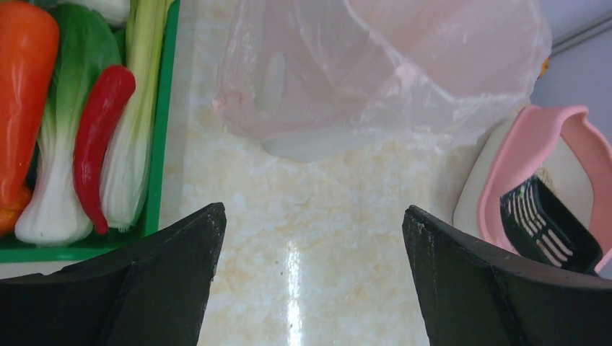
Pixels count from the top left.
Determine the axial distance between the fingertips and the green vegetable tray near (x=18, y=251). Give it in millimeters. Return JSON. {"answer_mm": 36}
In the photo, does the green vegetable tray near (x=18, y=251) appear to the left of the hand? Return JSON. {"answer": true}
